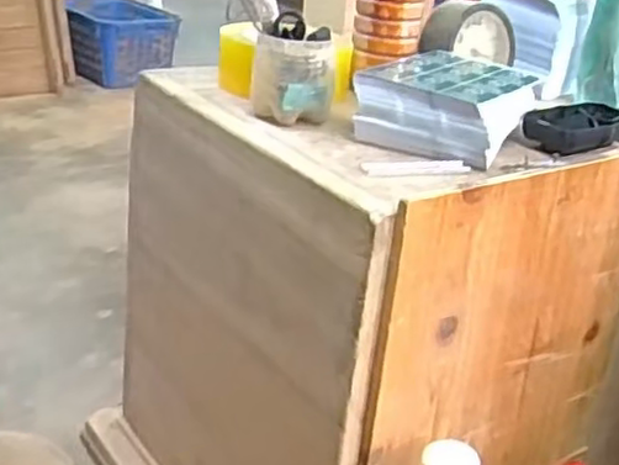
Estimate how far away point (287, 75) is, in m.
0.60
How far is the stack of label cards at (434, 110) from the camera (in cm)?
63.9
